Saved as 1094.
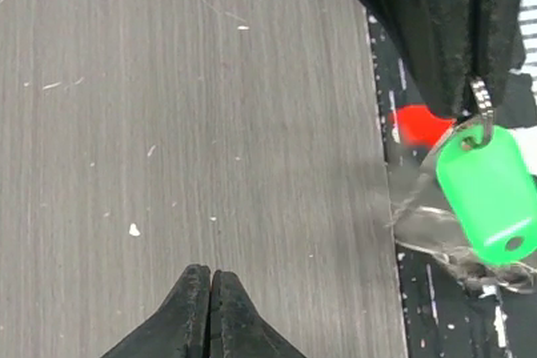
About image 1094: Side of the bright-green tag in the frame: right.
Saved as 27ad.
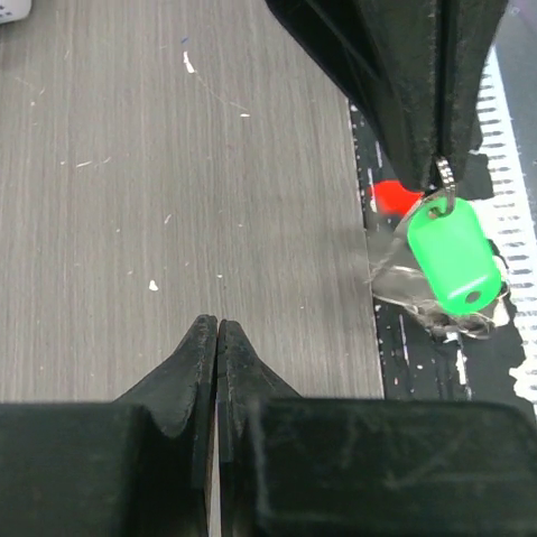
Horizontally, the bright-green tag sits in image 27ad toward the right.
